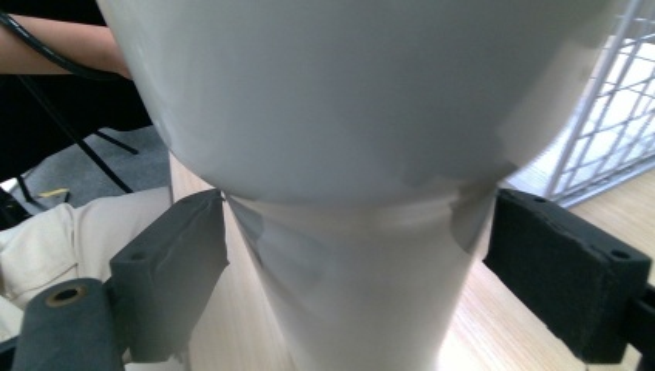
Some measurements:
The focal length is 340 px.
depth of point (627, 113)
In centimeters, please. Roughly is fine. 31
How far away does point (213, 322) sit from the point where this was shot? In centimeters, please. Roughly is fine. 20
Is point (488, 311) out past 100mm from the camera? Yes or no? yes
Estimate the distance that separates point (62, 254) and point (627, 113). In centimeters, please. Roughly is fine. 54
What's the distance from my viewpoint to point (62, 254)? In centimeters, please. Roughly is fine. 31
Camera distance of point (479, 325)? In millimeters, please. 180
